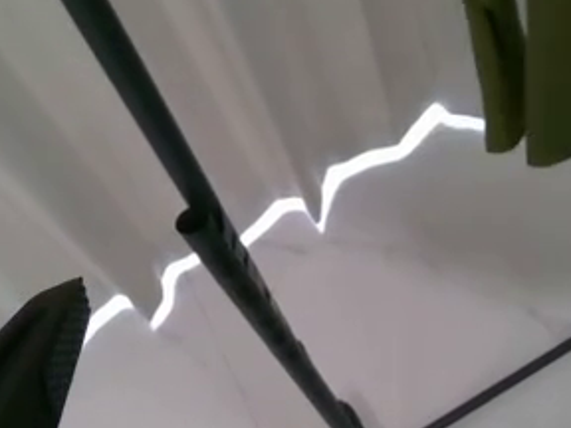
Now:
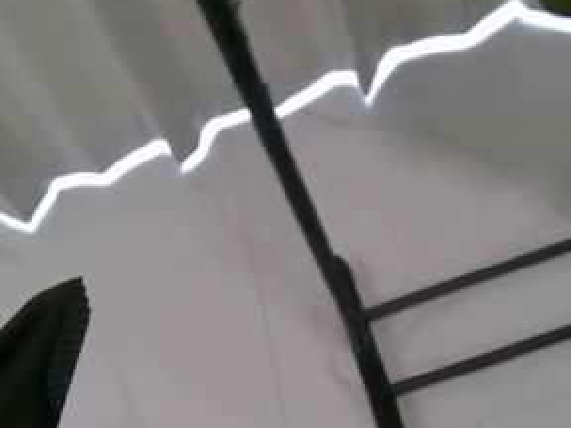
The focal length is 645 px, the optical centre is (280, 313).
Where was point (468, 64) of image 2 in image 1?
[406, 173]
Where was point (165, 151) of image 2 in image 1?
[128, 306]
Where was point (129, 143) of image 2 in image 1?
[91, 305]
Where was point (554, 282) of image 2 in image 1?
[556, 392]
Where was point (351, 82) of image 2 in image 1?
[299, 207]
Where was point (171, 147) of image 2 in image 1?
[133, 302]
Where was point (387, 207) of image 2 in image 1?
[370, 335]
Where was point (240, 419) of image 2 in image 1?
out of view
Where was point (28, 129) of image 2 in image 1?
out of view
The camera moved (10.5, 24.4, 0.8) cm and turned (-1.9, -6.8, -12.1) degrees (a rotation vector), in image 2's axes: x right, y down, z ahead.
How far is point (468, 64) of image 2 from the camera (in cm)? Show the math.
Match in image 1: (406, 173)
Lens distortion: small
Without the rotation = (406, 173) rotated by (1.9, 6.8, 12.1) degrees = (519, 185)
Shift in y = 185 - 64 = 121 px
Pixels from centre = 185 - 313 = -128 px
Depth = (focal length * move down - pixels from centre * move ahead) / shift = (645 * 24.4 - (-128) * 0.8) / 121 = (15738 - (-102.4)) / 121 = 15840.4 / 121 = 130.9 cm
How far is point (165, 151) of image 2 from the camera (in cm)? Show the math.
Match in image 1: (128, 306)
Lens distortion: small
Without the rotation = (128, 306) rotated by (1.9, 6.8, 12.1) degrees = (213, 262)
Shift in y = 262 - 151 = 111 px
Pixels from centre = 262 - 313 = -51 px
Depth = (focal length * move down - pixels from centre * move ahead) / shift = (645 * 24.4 - (-51) * 0.8) / 111 = (15738 - (-40.8)) / 111 = 15778.8 / 111 = 142.2 cm
